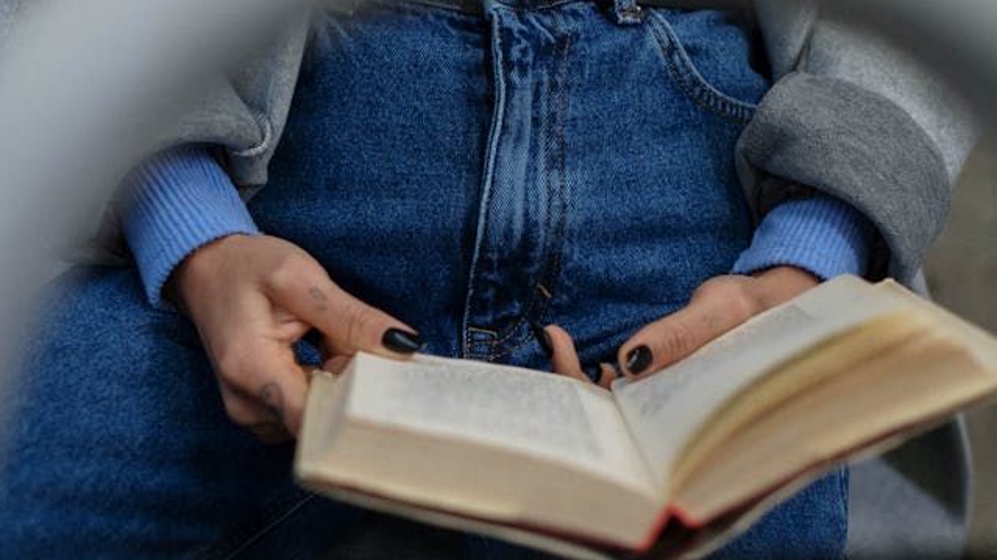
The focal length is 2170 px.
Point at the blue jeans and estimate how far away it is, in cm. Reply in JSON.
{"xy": [425, 237], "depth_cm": 99.9}
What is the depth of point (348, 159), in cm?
102.4
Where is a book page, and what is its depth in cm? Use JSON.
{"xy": [498, 409], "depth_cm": 79.0}
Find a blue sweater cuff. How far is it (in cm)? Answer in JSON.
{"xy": [177, 212], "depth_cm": 97.4}
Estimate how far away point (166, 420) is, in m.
0.962
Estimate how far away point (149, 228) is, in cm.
98.1
